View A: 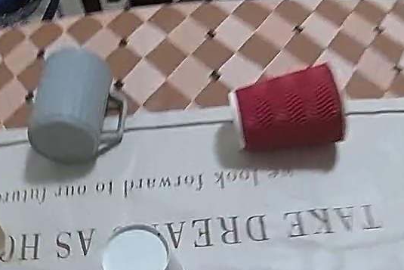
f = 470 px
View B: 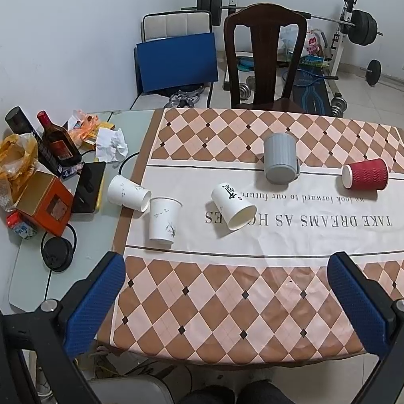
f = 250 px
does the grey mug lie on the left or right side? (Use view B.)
right

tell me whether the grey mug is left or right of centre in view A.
left

